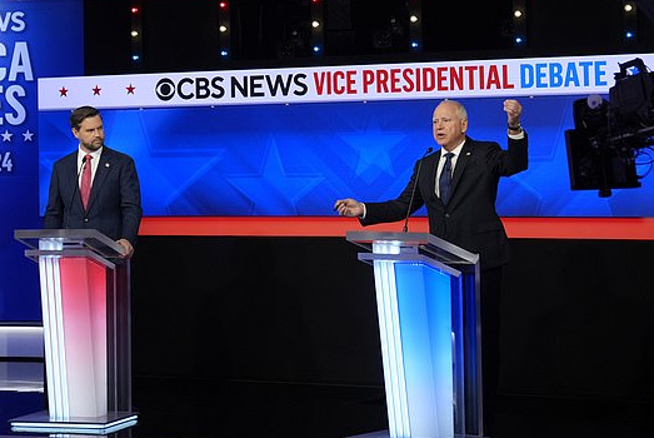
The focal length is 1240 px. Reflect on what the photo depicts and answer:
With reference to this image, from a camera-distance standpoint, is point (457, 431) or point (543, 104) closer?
point (457, 431)

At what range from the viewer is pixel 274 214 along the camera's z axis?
7142mm

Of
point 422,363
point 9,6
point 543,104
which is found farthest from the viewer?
point 9,6

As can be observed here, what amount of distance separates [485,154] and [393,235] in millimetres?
860

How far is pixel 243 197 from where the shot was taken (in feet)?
23.6

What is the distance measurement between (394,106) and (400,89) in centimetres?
15

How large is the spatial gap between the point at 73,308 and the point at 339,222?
211cm

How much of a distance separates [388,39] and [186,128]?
1304 mm

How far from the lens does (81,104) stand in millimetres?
7336

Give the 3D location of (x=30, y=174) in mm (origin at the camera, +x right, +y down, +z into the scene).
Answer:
(-1866, -279, 7854)

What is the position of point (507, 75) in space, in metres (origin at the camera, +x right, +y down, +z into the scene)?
(0.96, -0.76, 6.57)

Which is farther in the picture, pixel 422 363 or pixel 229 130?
pixel 229 130

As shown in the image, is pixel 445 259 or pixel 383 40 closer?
pixel 445 259

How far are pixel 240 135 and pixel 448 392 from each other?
9.36 feet

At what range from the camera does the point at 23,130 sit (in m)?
7.83

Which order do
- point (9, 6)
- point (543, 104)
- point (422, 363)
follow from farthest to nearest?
1. point (9, 6)
2. point (543, 104)
3. point (422, 363)

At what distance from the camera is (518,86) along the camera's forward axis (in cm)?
658

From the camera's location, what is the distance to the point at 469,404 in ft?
16.0

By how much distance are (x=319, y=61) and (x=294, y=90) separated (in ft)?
0.70

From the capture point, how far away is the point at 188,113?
7.29 m

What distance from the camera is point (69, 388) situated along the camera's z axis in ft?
17.3

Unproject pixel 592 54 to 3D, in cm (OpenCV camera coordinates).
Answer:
(138, -86, 642)

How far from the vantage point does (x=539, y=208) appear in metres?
6.61
